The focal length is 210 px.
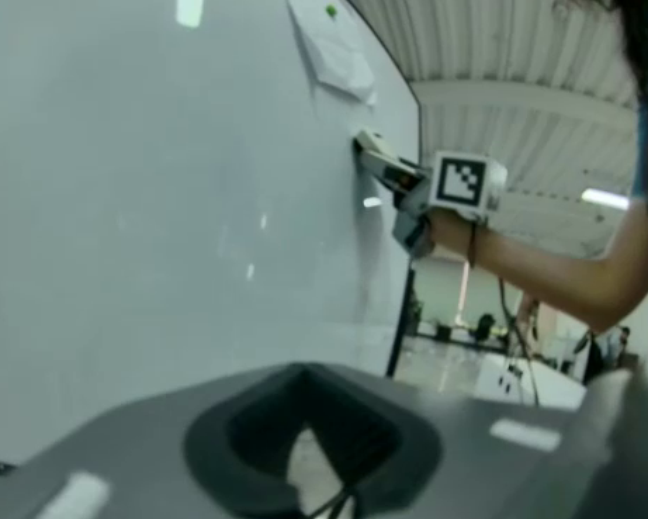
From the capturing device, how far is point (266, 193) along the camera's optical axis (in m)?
0.214

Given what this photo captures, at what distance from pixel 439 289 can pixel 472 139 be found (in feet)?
14.534

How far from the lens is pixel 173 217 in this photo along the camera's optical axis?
14.7cm

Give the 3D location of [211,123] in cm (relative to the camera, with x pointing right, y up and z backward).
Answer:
(-10.2, 12.9, -16.1)

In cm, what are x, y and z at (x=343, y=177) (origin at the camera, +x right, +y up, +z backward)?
(3.1, 12.4, -31.2)

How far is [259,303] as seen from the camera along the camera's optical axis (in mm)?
217

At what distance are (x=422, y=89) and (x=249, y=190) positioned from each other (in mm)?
2186

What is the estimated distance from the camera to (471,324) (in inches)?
198.15

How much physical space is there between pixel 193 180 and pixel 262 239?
8.9cm

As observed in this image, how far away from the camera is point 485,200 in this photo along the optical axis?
20.5 centimetres

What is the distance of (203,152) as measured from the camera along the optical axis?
0.160 m

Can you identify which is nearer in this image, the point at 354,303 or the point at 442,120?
the point at 354,303

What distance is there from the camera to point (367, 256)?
14.98 inches

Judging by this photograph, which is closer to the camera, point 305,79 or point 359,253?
point 305,79

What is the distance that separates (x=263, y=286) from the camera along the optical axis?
220mm

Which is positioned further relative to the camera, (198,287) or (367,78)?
(367,78)

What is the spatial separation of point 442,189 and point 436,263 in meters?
6.344
